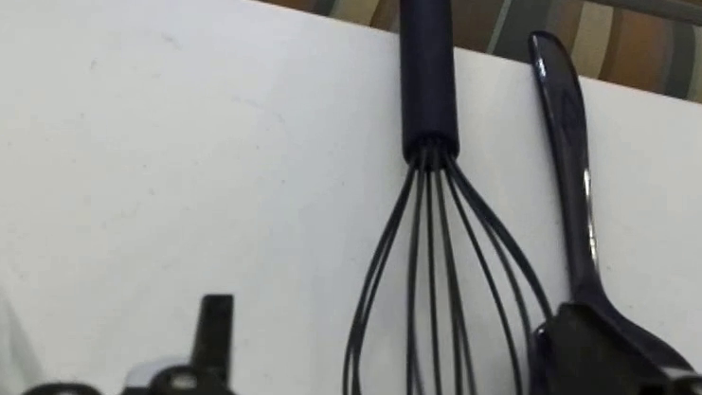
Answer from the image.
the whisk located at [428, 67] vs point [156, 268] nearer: point [156, 268]
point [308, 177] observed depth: 293 mm
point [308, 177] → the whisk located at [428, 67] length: 74 mm
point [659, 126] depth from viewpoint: 320 mm
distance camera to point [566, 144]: 292 mm
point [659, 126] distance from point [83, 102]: 256 mm
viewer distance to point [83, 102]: 316 mm
